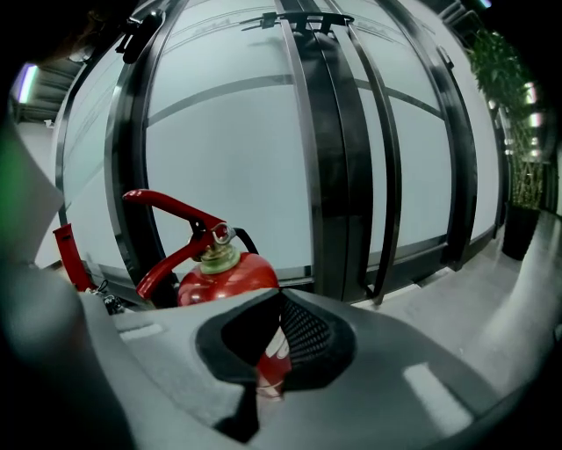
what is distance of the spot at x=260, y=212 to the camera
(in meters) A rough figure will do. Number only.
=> 0.39
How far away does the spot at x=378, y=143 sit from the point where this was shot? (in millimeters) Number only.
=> 346
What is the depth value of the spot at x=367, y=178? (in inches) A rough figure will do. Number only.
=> 15
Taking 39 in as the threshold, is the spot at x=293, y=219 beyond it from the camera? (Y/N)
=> N
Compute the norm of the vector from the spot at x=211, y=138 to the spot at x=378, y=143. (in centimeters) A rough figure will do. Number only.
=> 54
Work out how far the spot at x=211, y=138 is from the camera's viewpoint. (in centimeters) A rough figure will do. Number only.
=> 34
